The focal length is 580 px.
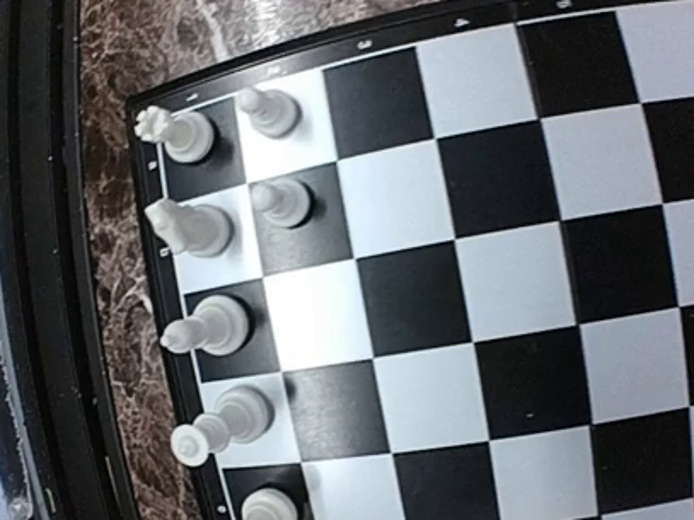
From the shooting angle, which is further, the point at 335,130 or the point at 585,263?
the point at 335,130

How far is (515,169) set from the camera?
16.8cm

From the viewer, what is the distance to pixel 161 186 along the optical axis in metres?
0.201

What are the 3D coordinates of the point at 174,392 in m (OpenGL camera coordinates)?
(-0.062, -0.047, -0.200)

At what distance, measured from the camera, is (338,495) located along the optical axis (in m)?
0.184

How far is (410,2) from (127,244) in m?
0.141

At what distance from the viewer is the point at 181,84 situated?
19.9 centimetres

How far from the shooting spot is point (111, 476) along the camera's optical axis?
9.24 inches

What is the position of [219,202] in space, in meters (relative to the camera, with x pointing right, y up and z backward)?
(-0.043, 0.020, -0.194)

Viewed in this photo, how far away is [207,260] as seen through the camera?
19.6cm

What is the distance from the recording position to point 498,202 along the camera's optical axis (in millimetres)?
170

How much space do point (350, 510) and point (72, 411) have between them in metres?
0.135

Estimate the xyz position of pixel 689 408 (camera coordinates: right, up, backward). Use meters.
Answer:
(0.105, -0.044, -0.154)

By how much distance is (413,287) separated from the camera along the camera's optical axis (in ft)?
0.580

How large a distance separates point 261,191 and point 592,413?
0.392 ft

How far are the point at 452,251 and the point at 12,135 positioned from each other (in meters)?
0.209

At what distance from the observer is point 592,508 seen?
0.531 ft

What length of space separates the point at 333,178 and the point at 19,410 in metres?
0.187

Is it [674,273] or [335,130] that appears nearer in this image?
[674,273]

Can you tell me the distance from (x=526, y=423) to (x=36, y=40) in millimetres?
263

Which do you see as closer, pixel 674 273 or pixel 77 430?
pixel 674 273
